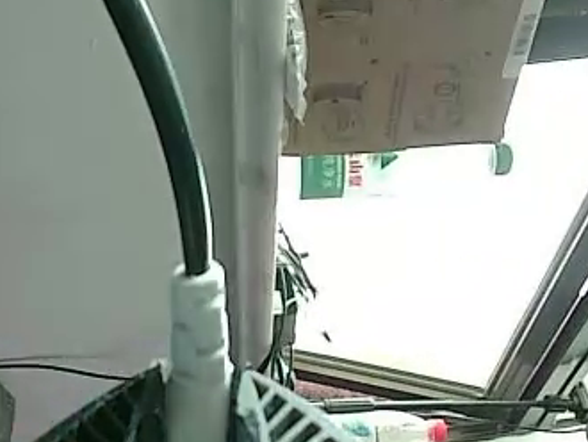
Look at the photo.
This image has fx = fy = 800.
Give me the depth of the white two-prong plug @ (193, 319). 12.5 cm, roughly.
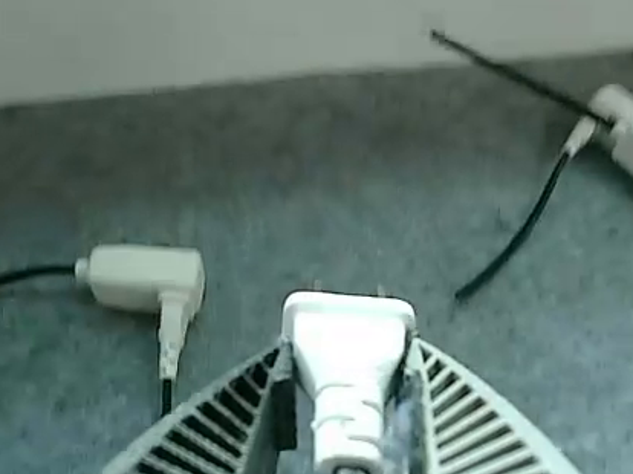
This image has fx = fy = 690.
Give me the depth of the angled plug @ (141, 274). 31.7 cm, roughly.
